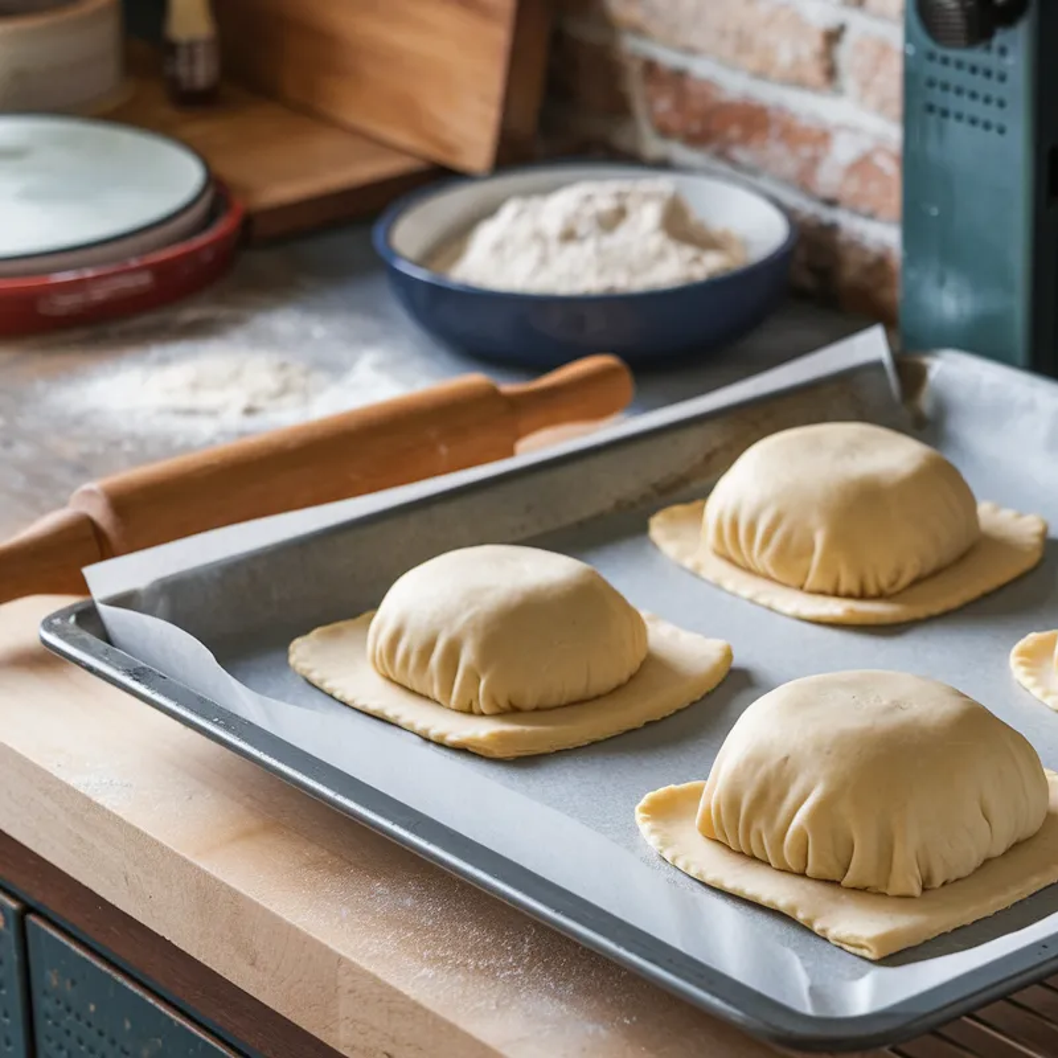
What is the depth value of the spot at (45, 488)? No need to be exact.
4 feet

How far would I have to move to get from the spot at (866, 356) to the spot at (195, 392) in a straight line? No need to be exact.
1 foot

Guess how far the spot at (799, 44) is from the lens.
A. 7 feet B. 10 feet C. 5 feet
C.

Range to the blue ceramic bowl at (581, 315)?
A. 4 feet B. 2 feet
A.

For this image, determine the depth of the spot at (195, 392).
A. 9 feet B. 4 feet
B.

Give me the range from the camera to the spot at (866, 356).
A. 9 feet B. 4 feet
B.

